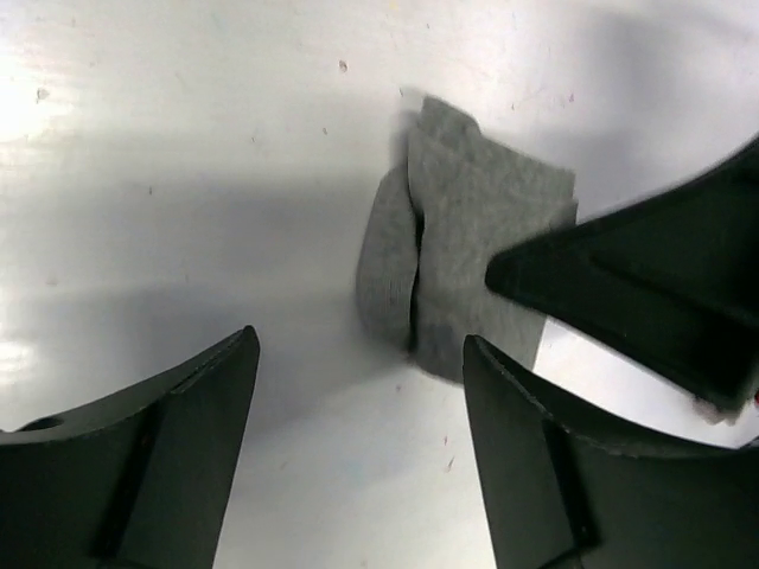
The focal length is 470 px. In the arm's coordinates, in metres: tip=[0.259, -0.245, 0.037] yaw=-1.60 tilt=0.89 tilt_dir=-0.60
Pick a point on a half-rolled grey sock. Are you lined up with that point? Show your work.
Half-rolled grey sock: pixel (388, 260)
Where the gripper would land, going straight down: (320, 324)
Gap right in the picture ≈ 0.026 m
Gap up in the picture ≈ 0.023 m
Picture right, in the arm's axes = (cos(yaw), sin(yaw)) = (cos(-1.60), sin(-1.60)) = (-0.029, -1.000)
Picture up, in the arm's axes = (-sin(yaw), cos(yaw)) = (1.000, -0.029)
Move = gap right × picture right + gap up × picture up = 0.026 × (-0.029, -1.000) + 0.023 × (1.000, -0.029) = (0.022, -0.027) m
Target = tip + move = (0.259, -0.245) + (0.022, -0.027) = (0.281, -0.272) m
Length of the move = √(0.022² + (-0.027)²) = 0.035 m
Lined up (within 0.02 m)? 0.035 ≥ 0.02, so no
